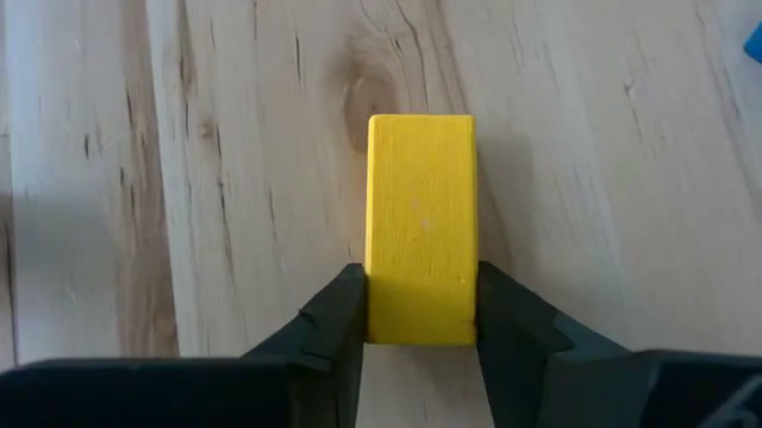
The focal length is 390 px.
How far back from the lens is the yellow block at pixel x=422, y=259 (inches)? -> ~3.8 in.
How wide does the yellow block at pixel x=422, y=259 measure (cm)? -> ~2.8 cm.
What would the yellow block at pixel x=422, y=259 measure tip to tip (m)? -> ~0.058 m.
